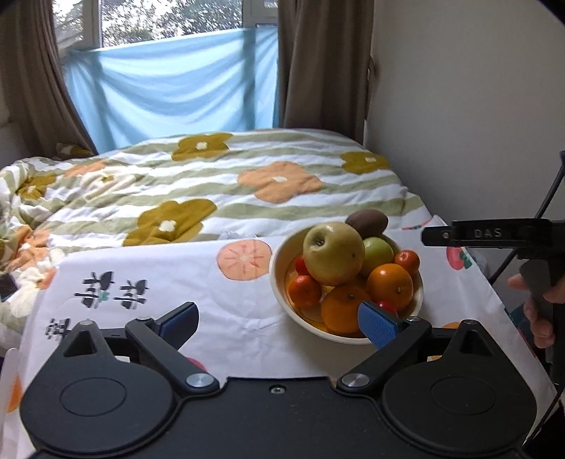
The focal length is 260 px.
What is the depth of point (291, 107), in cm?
134.4
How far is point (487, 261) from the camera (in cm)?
69.9
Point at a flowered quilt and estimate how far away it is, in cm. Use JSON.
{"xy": [273, 182], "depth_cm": 89.8}
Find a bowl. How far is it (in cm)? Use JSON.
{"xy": [281, 270], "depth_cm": 34.5}
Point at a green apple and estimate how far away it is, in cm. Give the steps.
Pixel: (332, 247)
Endpoints: (333, 222), (333, 285)
Span in the image = 285 − 222 = 63 px
True span ≈ 7.0 cm
Depth = focal length × true span ÷ span in the image = 260 × 7.0 ÷ 63 = 28.9 cm
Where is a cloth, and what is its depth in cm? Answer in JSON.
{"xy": [136, 93], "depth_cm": 120.9}
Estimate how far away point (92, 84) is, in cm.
106.8
